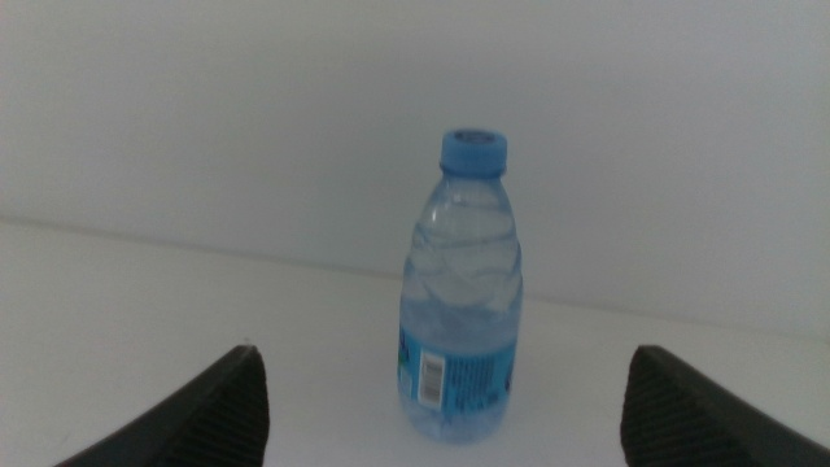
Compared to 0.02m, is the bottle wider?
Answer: yes
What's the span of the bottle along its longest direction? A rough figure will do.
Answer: 0.16m
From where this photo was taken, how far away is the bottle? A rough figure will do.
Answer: 0.28m
